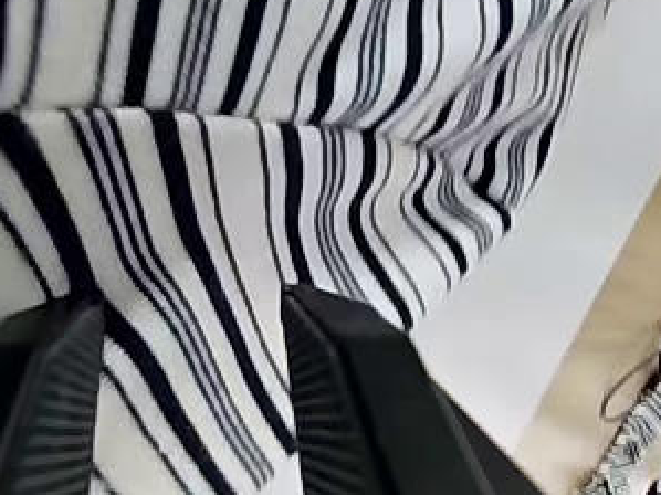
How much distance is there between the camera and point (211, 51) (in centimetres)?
9.7

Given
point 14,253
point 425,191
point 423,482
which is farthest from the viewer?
point 425,191

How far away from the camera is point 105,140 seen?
90 millimetres

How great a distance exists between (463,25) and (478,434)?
96 mm

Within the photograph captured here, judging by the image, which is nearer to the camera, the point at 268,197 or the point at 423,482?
the point at 423,482

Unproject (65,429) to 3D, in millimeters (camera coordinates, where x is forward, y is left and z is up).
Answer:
(76, 31, -22)

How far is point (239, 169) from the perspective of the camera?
0.113 meters

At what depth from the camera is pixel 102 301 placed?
102 mm

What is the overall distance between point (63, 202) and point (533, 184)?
0.161m

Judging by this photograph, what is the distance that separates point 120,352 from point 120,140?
0.038 meters

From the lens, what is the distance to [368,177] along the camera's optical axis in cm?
14.5

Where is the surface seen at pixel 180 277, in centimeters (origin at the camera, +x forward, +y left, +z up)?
(11.3, 2.6, -0.5)

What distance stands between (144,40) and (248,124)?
0.027 meters

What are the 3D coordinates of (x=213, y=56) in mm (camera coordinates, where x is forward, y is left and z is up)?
(98, 17, 29)

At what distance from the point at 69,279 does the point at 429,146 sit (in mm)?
94

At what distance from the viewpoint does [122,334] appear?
10.9 centimetres

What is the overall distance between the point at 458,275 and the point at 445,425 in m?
0.136

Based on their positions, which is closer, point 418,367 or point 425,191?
point 418,367

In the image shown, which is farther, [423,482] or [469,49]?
[469,49]

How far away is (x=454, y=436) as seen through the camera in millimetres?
68

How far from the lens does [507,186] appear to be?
0.666ft

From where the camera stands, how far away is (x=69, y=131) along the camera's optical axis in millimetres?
85

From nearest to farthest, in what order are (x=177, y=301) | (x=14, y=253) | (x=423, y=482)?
(x=423, y=482) < (x=14, y=253) < (x=177, y=301)
